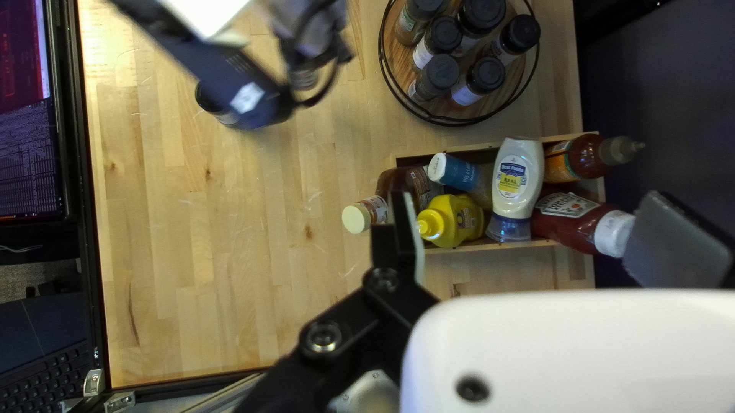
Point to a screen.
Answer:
(23, 115)

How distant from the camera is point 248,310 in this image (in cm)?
60.9

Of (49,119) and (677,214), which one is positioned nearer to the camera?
(677,214)

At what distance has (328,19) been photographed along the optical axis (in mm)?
313

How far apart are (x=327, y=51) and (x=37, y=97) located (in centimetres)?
48.9

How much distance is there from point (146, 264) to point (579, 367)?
635mm

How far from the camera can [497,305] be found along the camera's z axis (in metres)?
0.091

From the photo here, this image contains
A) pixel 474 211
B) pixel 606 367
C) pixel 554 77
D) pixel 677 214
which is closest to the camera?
pixel 606 367

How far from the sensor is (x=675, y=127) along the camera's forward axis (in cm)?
68.3

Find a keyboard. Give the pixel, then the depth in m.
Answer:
(46, 382), 0.746 m

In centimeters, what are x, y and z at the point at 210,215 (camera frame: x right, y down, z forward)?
(-22.4, 2.3, 60.3)

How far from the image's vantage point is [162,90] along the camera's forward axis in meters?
0.596

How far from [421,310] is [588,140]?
48.2cm

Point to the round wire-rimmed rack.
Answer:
[451,123]

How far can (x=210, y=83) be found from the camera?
0.889 ft

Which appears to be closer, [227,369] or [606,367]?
[606,367]

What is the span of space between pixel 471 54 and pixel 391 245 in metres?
0.524

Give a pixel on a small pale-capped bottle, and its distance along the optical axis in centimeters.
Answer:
(360, 217), 45.8 centimeters

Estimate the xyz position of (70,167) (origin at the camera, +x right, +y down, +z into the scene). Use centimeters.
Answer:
(-41.3, -4.6, 57.4)

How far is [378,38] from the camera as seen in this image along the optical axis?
24.02 inches

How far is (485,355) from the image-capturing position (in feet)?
0.255
